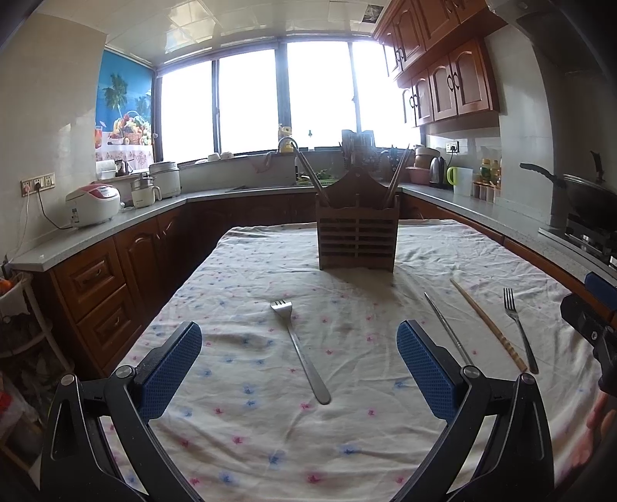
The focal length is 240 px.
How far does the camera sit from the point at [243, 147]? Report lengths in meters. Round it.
2.03
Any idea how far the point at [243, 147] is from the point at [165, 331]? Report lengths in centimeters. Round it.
209
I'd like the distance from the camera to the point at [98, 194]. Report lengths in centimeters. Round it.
86
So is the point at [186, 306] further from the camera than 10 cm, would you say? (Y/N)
Y
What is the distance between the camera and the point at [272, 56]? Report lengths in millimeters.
1684
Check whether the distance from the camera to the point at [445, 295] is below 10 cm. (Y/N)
N
